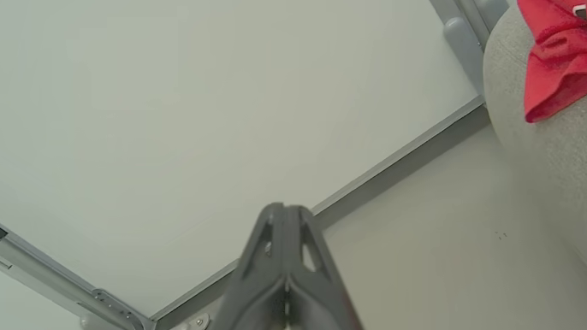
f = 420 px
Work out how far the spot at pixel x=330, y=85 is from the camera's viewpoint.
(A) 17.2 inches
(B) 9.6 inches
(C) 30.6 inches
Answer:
C
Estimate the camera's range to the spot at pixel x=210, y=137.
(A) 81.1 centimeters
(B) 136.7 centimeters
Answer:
A
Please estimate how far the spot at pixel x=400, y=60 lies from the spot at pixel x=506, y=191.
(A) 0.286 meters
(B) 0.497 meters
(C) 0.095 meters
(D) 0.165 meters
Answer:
A
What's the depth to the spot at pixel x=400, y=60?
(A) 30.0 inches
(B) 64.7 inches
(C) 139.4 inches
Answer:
A
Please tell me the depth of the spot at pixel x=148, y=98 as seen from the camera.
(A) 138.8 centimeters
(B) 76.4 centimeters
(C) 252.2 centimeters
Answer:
B
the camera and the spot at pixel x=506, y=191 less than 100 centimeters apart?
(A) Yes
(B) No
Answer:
A
